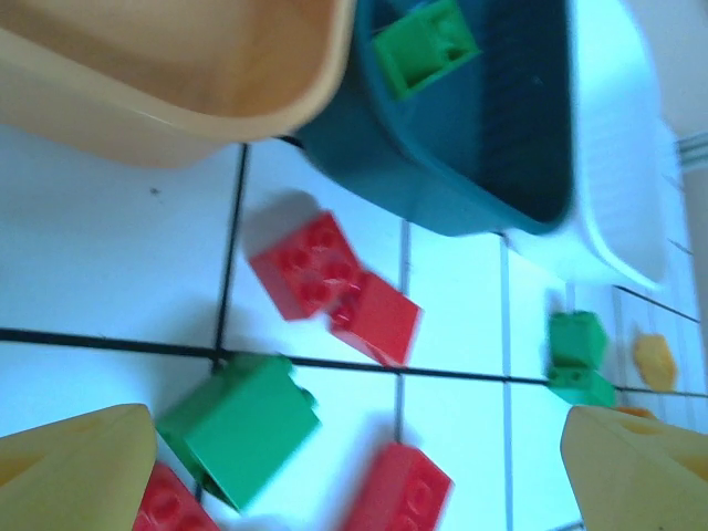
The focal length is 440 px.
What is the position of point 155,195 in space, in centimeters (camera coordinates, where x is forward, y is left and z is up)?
(16.1, 7.3, 2.7)

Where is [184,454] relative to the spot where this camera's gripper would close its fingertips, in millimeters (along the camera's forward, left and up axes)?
(44, 55, -25)

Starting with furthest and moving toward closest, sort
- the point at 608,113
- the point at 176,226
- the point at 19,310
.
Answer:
the point at 608,113
the point at 176,226
the point at 19,310

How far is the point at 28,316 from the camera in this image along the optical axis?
0.433 feet

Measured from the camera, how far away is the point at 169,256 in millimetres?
161

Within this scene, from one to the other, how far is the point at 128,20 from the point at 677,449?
0.205m

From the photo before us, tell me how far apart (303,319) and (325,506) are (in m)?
0.083

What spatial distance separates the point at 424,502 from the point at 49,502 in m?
0.166

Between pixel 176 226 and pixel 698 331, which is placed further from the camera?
pixel 698 331

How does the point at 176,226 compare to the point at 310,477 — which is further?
the point at 310,477

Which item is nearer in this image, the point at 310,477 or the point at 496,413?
the point at 310,477

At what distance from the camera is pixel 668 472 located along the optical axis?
0.065 meters

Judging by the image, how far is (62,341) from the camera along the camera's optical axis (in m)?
0.136

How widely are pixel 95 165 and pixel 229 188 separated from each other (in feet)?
0.161

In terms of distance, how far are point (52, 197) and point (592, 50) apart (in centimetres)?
44.4

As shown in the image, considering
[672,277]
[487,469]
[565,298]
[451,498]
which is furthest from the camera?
[672,277]

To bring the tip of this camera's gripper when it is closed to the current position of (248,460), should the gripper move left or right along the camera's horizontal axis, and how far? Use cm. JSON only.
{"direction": "left", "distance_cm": 3.4}

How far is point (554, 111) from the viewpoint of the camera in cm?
26.3

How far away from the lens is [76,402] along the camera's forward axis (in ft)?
0.447

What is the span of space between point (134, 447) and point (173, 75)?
141 mm

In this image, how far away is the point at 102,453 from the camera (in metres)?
0.076

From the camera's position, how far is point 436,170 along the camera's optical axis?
16.5 centimetres

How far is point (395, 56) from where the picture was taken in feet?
0.720

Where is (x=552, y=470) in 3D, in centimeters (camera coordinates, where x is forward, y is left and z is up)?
(30.7, -14.2, -14.4)

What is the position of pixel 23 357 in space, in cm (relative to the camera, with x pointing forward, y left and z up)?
(13.0, 9.8, -2.7)

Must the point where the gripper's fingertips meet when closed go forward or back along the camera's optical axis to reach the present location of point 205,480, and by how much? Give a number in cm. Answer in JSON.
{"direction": "forward", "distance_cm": 5.0}

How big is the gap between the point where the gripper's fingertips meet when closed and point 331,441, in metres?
0.110
